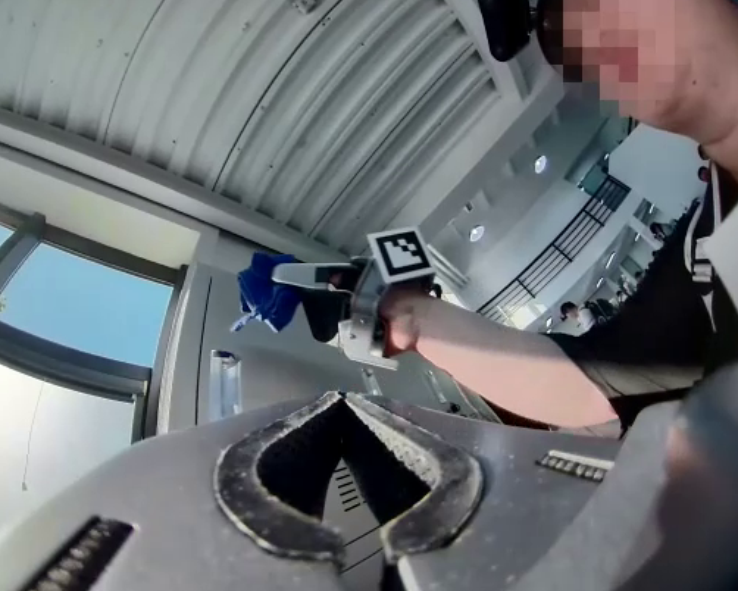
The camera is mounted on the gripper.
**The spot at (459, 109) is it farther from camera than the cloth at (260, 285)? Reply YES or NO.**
YES.

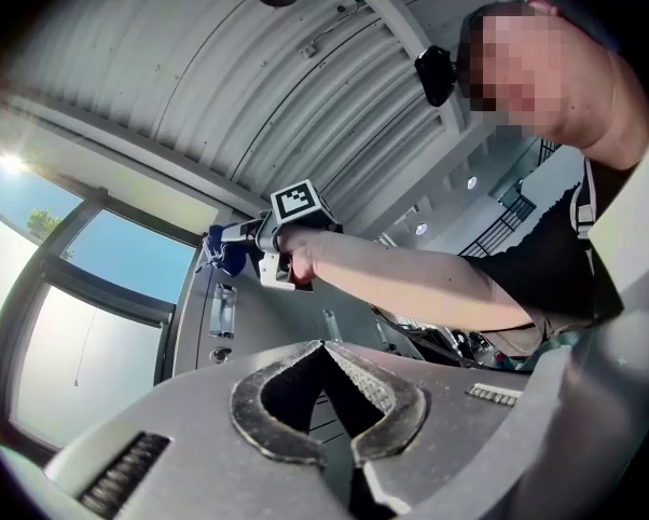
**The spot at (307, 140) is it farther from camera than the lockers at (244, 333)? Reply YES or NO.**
YES.

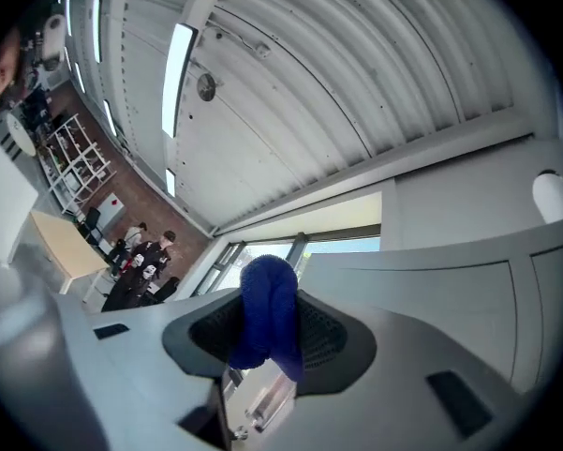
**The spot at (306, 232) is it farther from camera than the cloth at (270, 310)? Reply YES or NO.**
YES.

